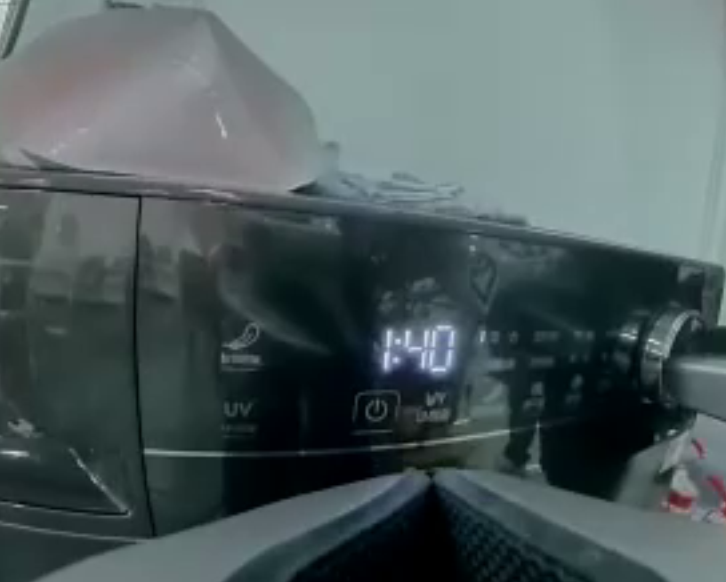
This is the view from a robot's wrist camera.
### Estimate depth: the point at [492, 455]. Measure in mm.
178 mm

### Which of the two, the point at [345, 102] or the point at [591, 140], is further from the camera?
the point at [591, 140]

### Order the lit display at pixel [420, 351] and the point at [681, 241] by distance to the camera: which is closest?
the lit display at pixel [420, 351]

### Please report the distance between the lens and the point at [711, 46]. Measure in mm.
1146 mm

